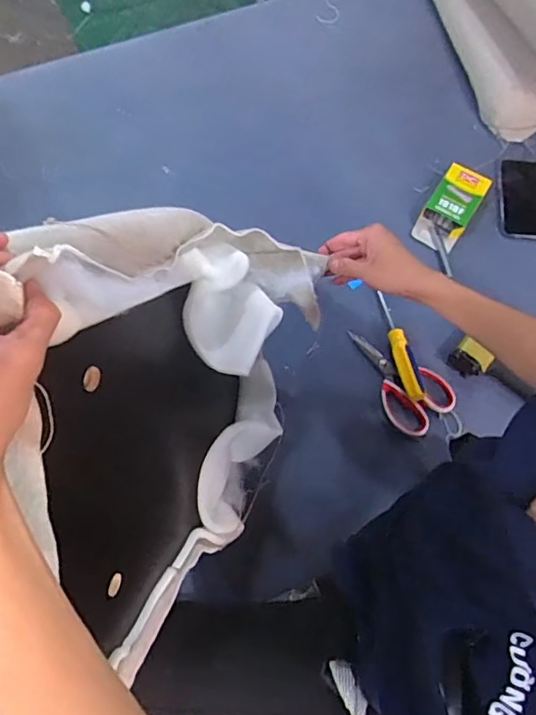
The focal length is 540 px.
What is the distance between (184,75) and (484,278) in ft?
2.254

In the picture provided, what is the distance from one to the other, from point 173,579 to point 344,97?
910 mm

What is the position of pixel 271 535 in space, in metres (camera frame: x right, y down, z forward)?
(0.005, 0.242, 0.738)

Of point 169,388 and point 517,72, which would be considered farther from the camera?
point 517,72

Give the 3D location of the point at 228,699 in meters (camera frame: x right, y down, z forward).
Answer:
(-0.043, 0.373, 0.597)

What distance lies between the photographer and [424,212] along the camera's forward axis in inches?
34.91

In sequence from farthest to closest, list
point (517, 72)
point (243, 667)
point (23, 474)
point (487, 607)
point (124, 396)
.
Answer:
point (517, 72)
point (124, 396)
point (243, 667)
point (23, 474)
point (487, 607)

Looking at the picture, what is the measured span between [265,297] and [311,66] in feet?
2.275

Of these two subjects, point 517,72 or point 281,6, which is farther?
point 281,6

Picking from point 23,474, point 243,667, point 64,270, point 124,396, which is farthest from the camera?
point 124,396

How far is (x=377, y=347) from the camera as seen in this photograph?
2.790 feet

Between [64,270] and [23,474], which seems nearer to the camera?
[64,270]

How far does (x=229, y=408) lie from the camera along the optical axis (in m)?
0.751

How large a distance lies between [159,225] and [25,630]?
0.341m

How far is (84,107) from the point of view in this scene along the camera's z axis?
992 millimetres

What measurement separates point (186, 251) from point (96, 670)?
1.169 ft

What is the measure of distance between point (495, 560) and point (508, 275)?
67.8 cm

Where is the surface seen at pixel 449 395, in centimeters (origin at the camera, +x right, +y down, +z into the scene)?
(27.3, 5.7, 80.7)

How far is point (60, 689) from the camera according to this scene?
271 millimetres

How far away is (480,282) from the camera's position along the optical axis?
873 millimetres

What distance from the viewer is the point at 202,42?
1.031 meters

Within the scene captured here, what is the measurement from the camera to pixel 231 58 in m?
1.047

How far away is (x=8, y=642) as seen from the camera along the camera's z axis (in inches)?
10.86
